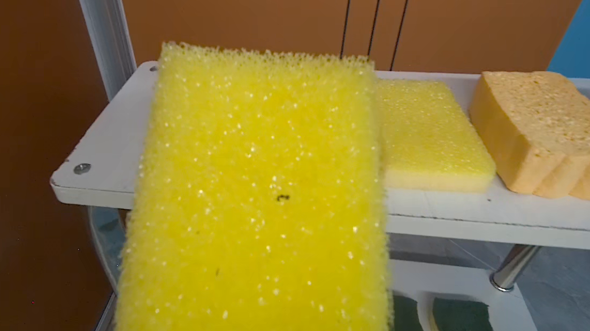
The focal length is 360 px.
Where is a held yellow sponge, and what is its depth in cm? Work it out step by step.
Position in the image: (253, 251)
Edges: (122, 273), (388, 273)
Size in pixels = 388 - 122 = 266 px
Real size ≈ 6.6 cm
Distance = focal length * real size / size in pixels = 360 * 6.6 / 266 = 8.9 cm
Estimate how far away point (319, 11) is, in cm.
48.8
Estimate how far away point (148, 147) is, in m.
0.100
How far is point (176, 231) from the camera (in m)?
0.089
